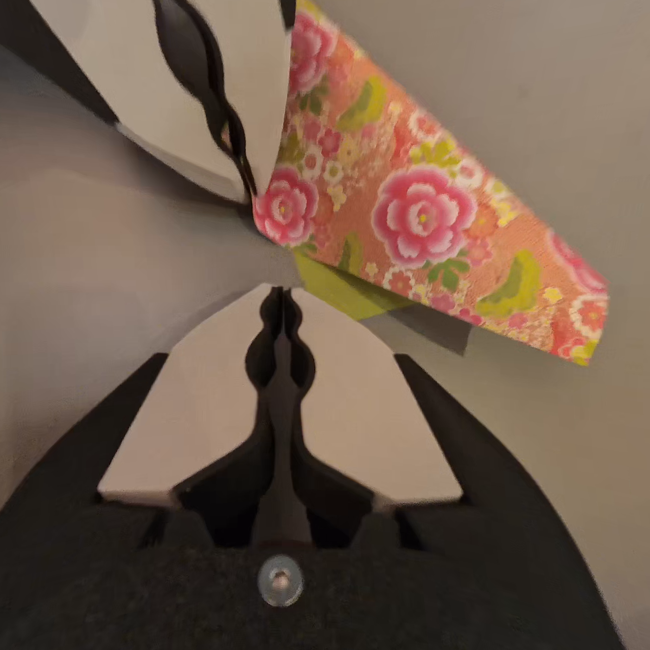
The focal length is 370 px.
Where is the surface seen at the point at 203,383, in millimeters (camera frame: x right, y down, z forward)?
(-29, 13, 82)

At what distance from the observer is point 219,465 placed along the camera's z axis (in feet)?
0.215

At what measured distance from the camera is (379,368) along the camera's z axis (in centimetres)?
9.2

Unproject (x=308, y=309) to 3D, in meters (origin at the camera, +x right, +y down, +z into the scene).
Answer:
(-0.006, -0.004, 0.111)

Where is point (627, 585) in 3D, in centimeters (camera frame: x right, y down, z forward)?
(11.1, 9.8, 15.5)

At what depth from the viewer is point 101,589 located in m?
0.045

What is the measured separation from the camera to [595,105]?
191 millimetres

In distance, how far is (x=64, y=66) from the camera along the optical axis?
0.090 meters

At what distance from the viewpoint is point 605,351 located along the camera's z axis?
17.0 cm

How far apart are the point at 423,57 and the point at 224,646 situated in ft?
0.731

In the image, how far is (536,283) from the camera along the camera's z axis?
12.8cm

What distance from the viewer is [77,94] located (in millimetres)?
95

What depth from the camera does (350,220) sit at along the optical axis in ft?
0.476
